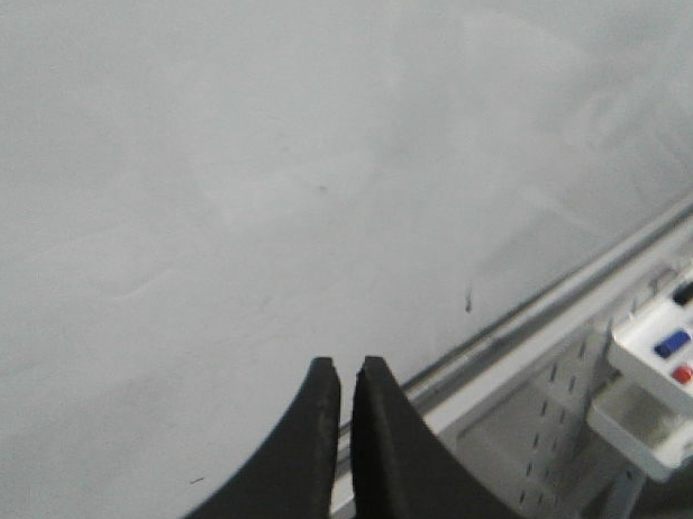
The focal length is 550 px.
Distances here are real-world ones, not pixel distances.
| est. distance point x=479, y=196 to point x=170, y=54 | 16.0 cm |
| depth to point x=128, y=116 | 14.3 cm |
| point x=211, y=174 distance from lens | 16.5 cm |
